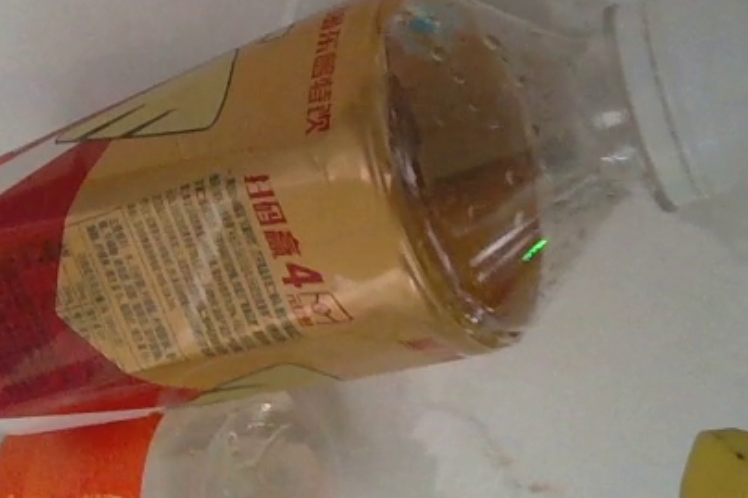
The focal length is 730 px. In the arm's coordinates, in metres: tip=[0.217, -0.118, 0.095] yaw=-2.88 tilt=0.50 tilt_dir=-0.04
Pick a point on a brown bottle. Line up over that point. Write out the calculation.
Brown bottle: pixel (261, 245)
Where the gripper would land: (398, 363)
Error right in the picture ~ -0.021 m
Error up in the picture ~ 0.020 m
Picture right, in the arm's axes = (cos(yaw), sin(yaw)) = (cos(-2.88), sin(-2.88)) = (-0.966, -0.259)
Picture up, in the arm's axes = (-sin(yaw), cos(yaw)) = (0.259, -0.966)
Move = error right * picture right + error up * picture up = -0.021 * (-0.966, -0.259) + 0.020 * (0.259, -0.966) = (0.025, -0.014) m
Goal = tip + move = (0.217, -0.118) + (0.025, -0.014) = (0.242, -0.132) m
Length of the move = sqrt(0.025**2 + (-0.014)**2) = 0.029 m
Already lined up (within 0.02 m)? 0.029 >= 0.02, so no
